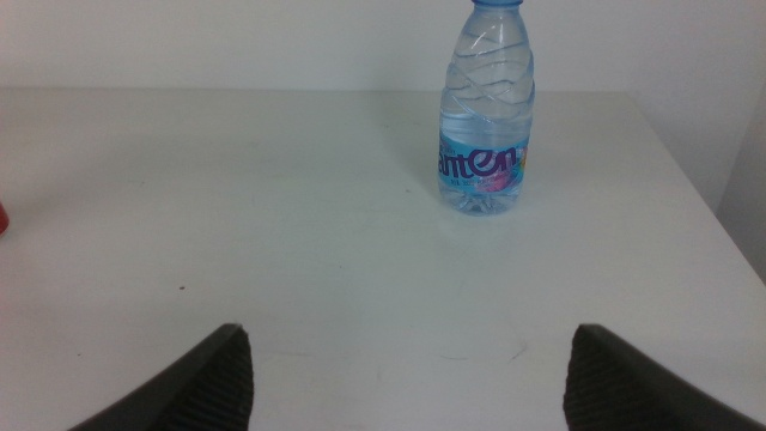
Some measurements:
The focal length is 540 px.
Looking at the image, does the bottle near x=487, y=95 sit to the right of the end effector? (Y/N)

Y

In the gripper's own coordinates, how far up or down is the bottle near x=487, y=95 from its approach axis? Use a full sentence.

Measured in the wrist cam image, the bottle near x=487, y=95's vertical distance from the end effector's aim line is 2.1 centimeters up.

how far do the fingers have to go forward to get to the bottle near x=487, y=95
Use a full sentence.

Ignoring sideways offset, the bottle near x=487, y=95 is ahead of the fingertips along the gripper's axis by 26.0 centimeters.

